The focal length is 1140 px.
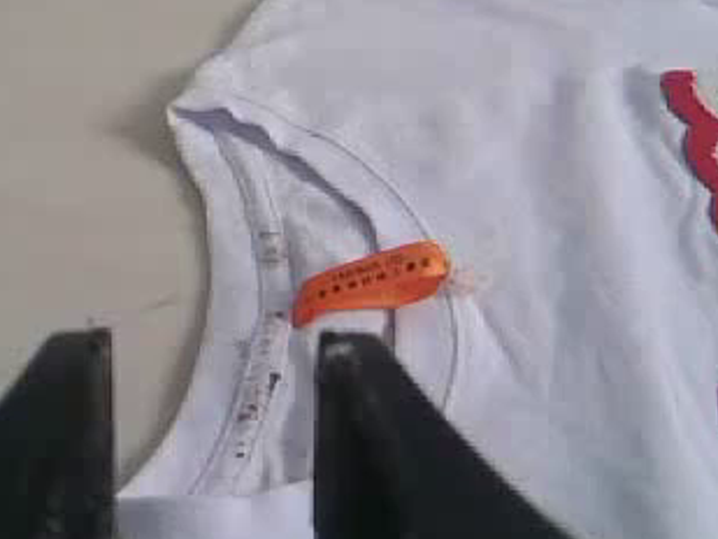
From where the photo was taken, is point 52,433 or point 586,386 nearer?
point 52,433

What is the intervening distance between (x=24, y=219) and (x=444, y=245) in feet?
0.475

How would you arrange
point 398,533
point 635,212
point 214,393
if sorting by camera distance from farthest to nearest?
point 635,212 > point 214,393 > point 398,533

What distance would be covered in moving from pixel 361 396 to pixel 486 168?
0.337 metres

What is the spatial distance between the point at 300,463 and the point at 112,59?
0.698ft

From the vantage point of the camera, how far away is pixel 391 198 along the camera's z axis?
41.1cm

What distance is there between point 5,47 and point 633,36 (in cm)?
27.3

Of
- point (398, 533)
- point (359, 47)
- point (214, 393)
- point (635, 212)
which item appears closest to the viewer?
point (398, 533)

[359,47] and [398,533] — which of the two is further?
[359,47]

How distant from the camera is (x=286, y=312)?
1.191ft

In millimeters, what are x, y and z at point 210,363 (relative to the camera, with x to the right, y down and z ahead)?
(-45, 28, 348)

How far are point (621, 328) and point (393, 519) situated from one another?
302mm

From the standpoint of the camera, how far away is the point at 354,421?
9.9 centimetres

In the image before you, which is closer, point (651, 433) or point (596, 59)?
point (651, 433)

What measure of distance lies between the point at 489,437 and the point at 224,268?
0.328 ft

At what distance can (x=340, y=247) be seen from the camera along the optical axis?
38.9 centimetres

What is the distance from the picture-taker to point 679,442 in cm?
34.7

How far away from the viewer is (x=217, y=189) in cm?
40.6

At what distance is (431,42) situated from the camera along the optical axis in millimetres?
496

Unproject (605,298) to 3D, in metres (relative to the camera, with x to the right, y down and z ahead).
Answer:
(0.078, 0.008, 0.387)

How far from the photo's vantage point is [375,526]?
0.093 m

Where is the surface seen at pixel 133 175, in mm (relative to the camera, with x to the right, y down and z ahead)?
(-81, -33, 409)

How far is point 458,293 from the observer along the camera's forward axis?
14.95 inches
